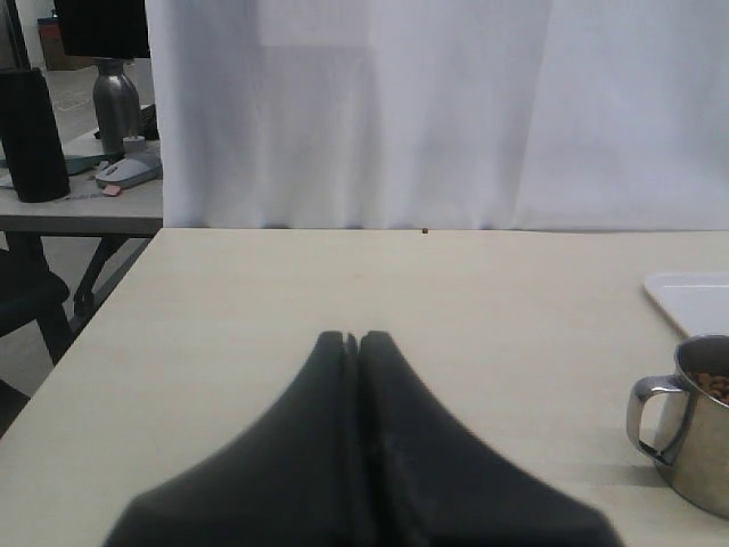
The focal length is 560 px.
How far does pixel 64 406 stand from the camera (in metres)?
0.41

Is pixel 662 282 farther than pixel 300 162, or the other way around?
pixel 300 162

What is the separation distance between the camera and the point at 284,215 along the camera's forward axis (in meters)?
0.69

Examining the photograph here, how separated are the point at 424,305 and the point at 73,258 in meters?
0.78

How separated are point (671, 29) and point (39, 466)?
0.69 meters

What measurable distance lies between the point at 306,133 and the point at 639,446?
45.0 centimetres

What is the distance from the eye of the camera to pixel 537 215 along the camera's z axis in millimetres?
686

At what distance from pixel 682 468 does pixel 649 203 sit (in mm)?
414

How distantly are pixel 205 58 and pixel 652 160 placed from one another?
1.693ft

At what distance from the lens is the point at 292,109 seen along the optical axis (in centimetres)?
62.7

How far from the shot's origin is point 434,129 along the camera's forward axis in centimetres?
63.7

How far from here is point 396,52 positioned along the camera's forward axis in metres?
0.60

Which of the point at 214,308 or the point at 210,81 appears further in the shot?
the point at 210,81

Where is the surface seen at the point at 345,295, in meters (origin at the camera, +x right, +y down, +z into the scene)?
(-0.017, 0.047, 0.555)

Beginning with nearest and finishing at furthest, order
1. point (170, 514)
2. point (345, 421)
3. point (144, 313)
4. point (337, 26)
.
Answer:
point (170, 514) < point (345, 421) < point (144, 313) < point (337, 26)

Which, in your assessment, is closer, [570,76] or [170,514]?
[170,514]

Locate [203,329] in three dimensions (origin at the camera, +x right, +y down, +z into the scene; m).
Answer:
(-0.142, 0.073, 0.501)

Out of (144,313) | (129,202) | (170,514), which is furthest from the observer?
(129,202)

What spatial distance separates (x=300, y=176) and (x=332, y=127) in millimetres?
71

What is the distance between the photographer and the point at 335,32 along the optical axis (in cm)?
59.0

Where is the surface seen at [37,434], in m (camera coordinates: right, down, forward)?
(-0.224, 0.128, 0.390)

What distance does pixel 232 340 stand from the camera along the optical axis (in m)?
0.49

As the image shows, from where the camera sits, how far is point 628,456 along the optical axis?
37.2 cm
